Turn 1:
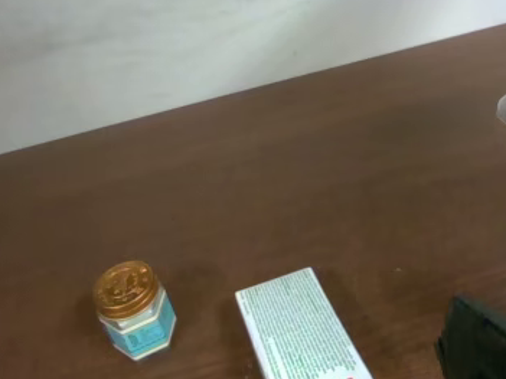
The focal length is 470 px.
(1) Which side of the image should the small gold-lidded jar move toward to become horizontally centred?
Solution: Right
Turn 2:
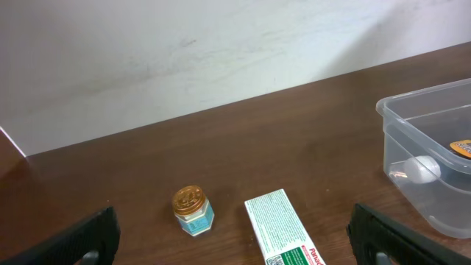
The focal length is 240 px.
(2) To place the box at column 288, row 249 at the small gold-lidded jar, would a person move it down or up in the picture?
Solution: Up
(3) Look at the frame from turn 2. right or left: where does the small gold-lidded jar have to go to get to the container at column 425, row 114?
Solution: Right
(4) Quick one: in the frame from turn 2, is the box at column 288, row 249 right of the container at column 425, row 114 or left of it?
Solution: Left
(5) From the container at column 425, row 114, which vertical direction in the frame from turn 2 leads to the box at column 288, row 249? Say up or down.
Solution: Down
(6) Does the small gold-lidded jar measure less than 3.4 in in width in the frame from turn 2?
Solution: Yep
